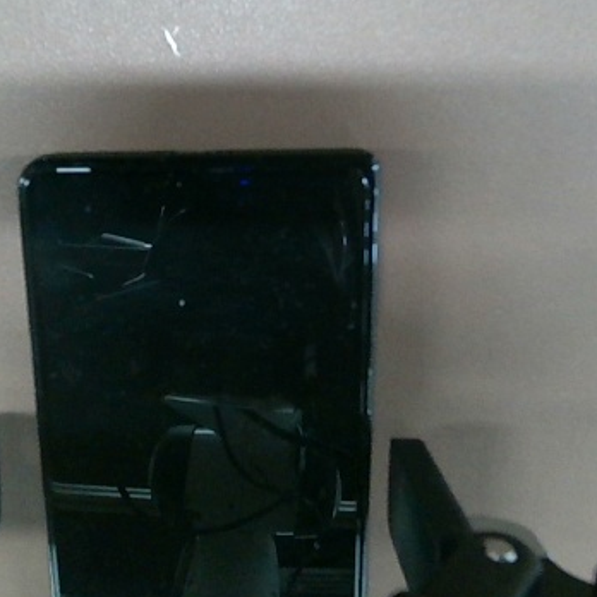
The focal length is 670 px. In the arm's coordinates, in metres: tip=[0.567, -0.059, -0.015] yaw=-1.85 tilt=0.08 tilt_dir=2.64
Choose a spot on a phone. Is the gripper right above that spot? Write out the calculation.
Phone: pixel (199, 282)
Spot straight below the gripper: (200, 453)
Error right in the image ≈ 0.003 m
Error up in the image ≈ 0.052 m
Image right, in the arm's axes = (cos(yaw), sin(yaw)) = (cos(-1.85), sin(-1.85)) = (-0.276, -0.961)
Image up, in the arm's axes = (-sin(yaw), cos(yaw)) = (0.961, -0.276)
Move = error right × image right + error up × image up = 0.003 × (-0.276, -0.961) + 0.052 × (0.961, -0.276) = (0.049, -0.017) m
Target = tip + move = (0.567, -0.059) + (0.049, -0.017) = (0.616, -0.076) m
Distance to move = √(0.049² + (-0.017)²) = 0.052 m
Lined up (within 0.02 m)? 0.052 ≥ 0.02, so no
